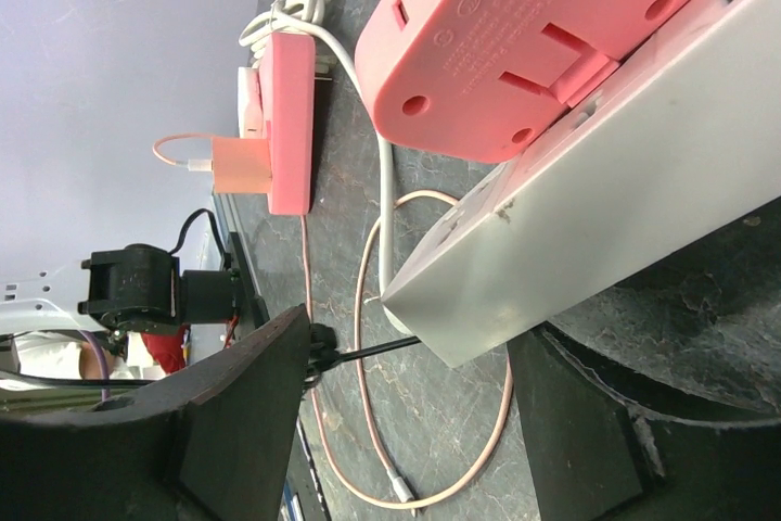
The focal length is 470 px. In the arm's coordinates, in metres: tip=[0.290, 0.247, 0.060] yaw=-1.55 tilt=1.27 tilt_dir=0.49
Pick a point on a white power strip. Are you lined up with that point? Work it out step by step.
White power strip: pixel (731, 111)
Spot straight below the gripper: (525, 316)
Error right in the picture ≈ 0.095 m
Error up in the picture ≈ 0.032 m
Picture right, in the arm's axes = (cos(yaw), sin(yaw)) = (cos(-1.55), sin(-1.55)) = (0.021, -1.000)
Picture up, in the arm's axes = (-sin(yaw), cos(yaw)) = (1.000, 0.021)
Move = error right × picture right + error up × picture up = 0.095 × (0.021, -1.000) + 0.032 × (1.000, 0.021) = (0.034, -0.094) m
New position = tip + move = (0.290, 0.247) + (0.034, -0.094) = (0.324, 0.153) m
Distance to move = √(0.034² + (-0.094)²) = 0.100 m
Lined up (within 0.02 m)? 0.100 ≥ 0.02, so no
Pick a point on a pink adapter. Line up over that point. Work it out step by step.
Pink adapter: pixel (476, 67)
Spot straight below the gripper: (525, 316)
Error right in the picture ≈ 0.062 m (measured in the arm's xy plane; from this camera angle, the point appears left of the landing spot)
Error up in the picture ≈ 0.046 m
Picture right, in the arm's axes = (cos(yaw), sin(yaw)) = (cos(-1.55), sin(-1.55)) = (0.021, -1.000)
Picture up, in the arm's axes = (-sin(yaw), cos(yaw)) = (1.000, 0.021)
Move = error right × picture right + error up × picture up = 0.062 × (0.021, -1.000) + 0.046 × (1.000, 0.021) = (0.047, -0.061) m
New position = tip + move = (0.290, 0.247) + (0.047, -0.061) = (0.337, 0.186) m
Distance to move = √(0.047² + (-0.061)²) = 0.077 m
Lined up already (within 0.02 m)? 0.077 ≥ 0.02, so no
